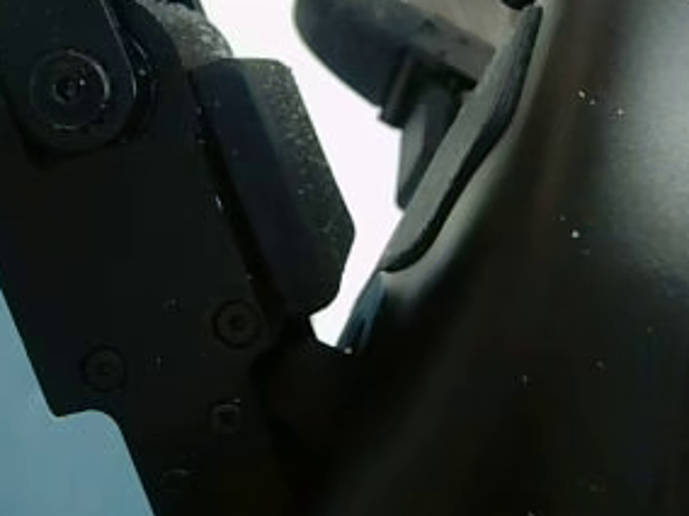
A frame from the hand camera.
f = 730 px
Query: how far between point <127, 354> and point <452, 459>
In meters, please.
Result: The distance is about 0.034 meters.
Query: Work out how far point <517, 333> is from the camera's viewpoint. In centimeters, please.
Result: Its depth is about 6.3 centimeters.
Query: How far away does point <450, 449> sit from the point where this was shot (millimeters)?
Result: Estimated at 63 millimeters.
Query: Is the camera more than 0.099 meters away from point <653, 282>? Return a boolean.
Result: False
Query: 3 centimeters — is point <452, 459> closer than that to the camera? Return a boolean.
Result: False
